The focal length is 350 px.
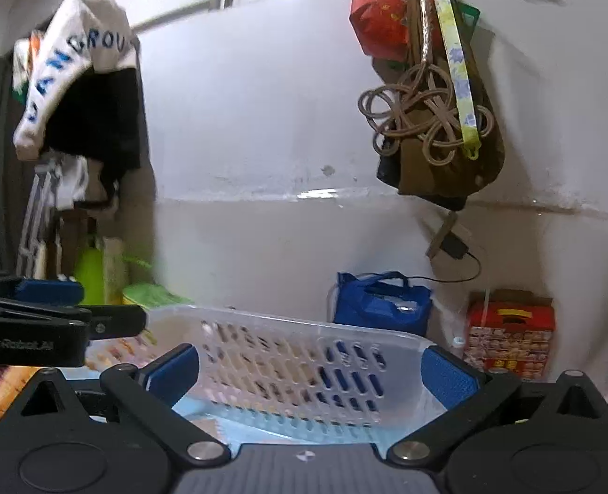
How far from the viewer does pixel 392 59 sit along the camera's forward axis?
0.78 m

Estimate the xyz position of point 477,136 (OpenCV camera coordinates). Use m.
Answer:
(0.328, -0.215, 0.585)

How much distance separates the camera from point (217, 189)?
3.611ft

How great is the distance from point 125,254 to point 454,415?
4.434ft

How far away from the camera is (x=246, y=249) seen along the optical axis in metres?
1.09

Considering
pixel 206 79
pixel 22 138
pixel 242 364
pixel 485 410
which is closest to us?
pixel 485 410

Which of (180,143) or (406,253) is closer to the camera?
(406,253)

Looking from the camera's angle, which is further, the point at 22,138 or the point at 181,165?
the point at 181,165

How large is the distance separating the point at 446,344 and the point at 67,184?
1666 millimetres

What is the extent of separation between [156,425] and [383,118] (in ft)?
2.59

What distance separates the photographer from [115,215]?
1.24m

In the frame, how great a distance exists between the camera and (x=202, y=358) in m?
0.36

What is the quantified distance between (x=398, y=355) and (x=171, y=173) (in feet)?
3.54

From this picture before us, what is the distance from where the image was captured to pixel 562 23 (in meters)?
0.68

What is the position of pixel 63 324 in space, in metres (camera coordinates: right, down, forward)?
(-0.107, 0.032, 0.126)

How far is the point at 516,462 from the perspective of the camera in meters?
0.04

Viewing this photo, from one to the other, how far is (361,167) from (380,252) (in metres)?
0.24

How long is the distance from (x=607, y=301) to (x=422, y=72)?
85.2cm

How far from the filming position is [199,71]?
1.07 m

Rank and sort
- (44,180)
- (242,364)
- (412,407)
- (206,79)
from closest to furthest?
(412,407) → (242,364) → (206,79) → (44,180)

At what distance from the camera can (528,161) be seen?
0.80 meters

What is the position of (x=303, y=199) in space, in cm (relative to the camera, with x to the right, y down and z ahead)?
(-0.2, -13.8, 101.3)

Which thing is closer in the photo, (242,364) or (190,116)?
(242,364)
